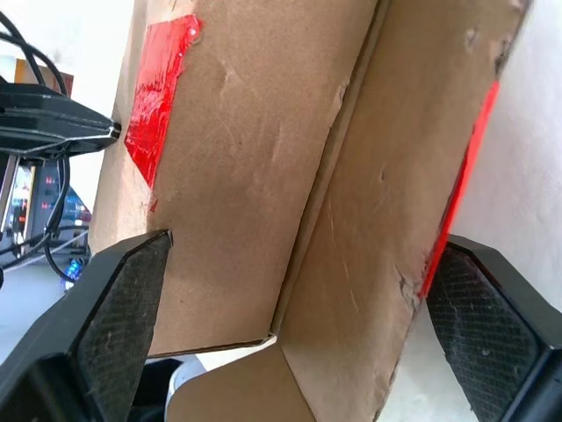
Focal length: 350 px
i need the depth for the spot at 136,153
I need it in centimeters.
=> 10.8
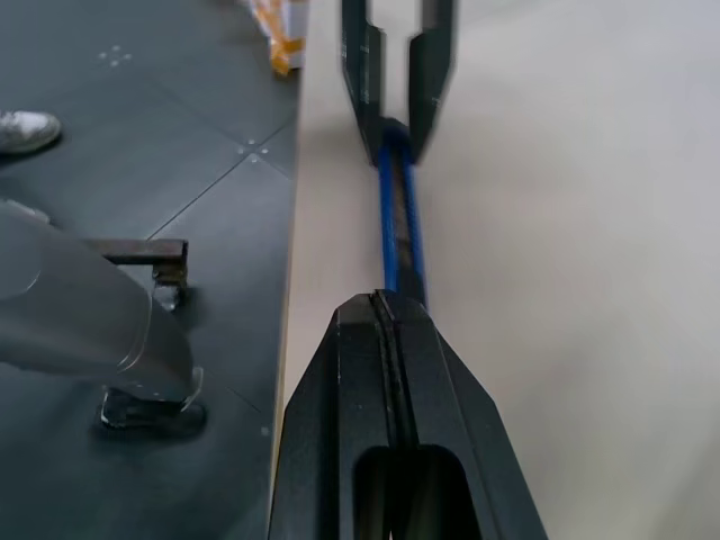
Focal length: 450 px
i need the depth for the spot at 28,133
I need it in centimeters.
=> 92.8
